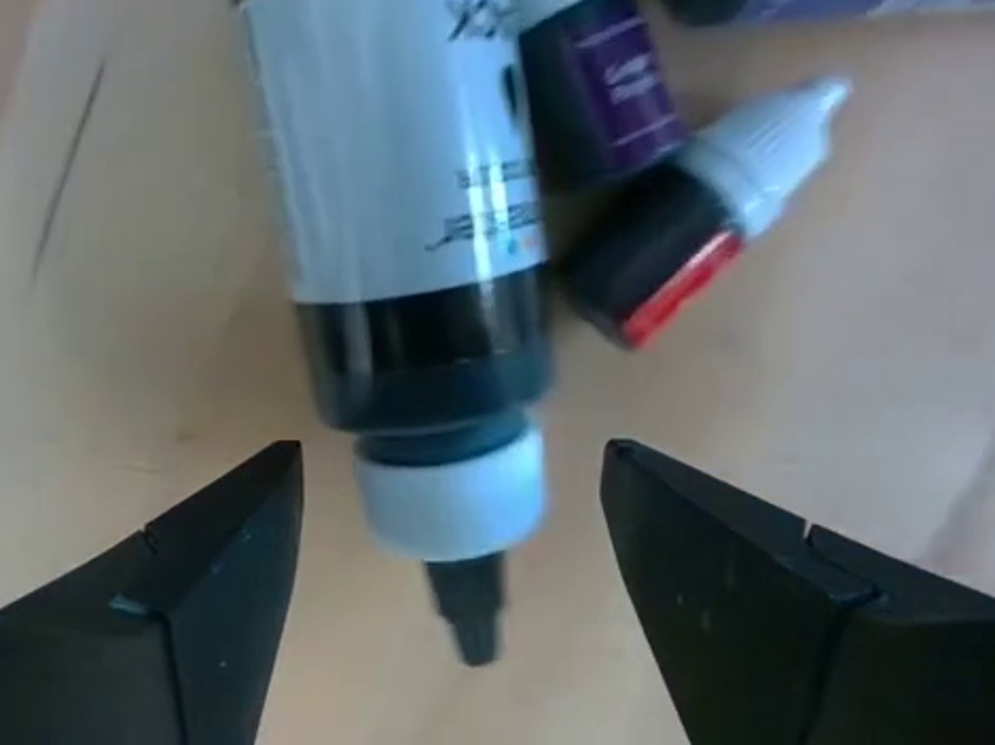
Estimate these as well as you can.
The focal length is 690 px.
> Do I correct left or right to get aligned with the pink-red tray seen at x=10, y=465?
No pink-red tray in view
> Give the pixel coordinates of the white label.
x=407, y=216
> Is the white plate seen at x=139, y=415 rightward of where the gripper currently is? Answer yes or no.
Not in this picture
